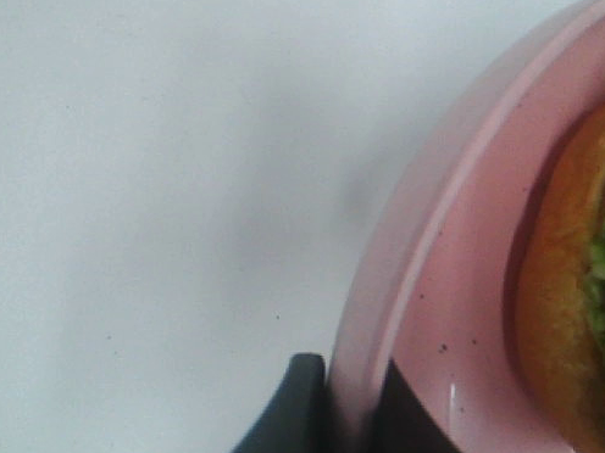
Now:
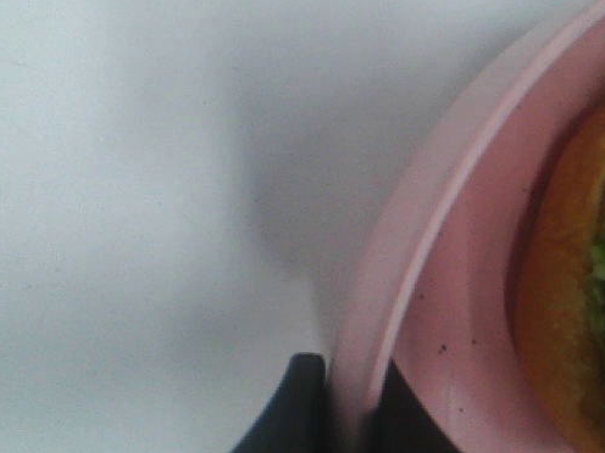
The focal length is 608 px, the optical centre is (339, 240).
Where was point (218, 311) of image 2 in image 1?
[243, 164]
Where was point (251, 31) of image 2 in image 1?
[310, 6]
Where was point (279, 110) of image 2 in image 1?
[313, 57]
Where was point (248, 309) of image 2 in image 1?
[261, 170]
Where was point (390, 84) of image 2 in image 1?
[384, 67]
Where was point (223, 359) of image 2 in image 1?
[237, 196]
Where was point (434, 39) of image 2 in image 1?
[417, 51]
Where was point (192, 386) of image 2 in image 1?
[213, 205]
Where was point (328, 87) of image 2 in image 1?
[346, 55]
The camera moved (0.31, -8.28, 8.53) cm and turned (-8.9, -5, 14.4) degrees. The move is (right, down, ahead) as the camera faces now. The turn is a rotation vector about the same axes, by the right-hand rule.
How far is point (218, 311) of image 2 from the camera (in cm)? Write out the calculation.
In image 1: (243, 164)
Lens distortion: small
Without the rotation = (243, 164) rotated by (8.9, 5, -14.4) degrees = (266, 88)
Disparity in y = 88 − 311 = -223 px
Pixels from centre = 88 − 240 = -152 px
Depth = (focal length × move down − pixels from centre × move ahead) ÷ disparity = (608 × (-8.28) − (-152) × 8.53) ÷ (-223) = (-5034.24 − (-1296.56)) ÷ (-223) = -3737.68 ÷ (-223) = 16.8 cm
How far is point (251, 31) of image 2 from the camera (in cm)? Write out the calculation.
In image 1: (310, 6)
Lens distortion: small
Without the rotation = (310, 6) rotated by (8.9, 5, -14.4) degrees = (289, -99)
Disparity in y = -99 − 31 = -130 px
Pixels from centre = -99 − 240 = -339 px
Depth = (focal length × move down − pixels from centre × move ahead) ÷ disparity = (608 × (-8.28) − (-339) × 8.53) ÷ (-130) = (-5034.24 − (-2891.67)) ÷ (-130) = -2142.57 ÷ (-130) = 16.5 cm
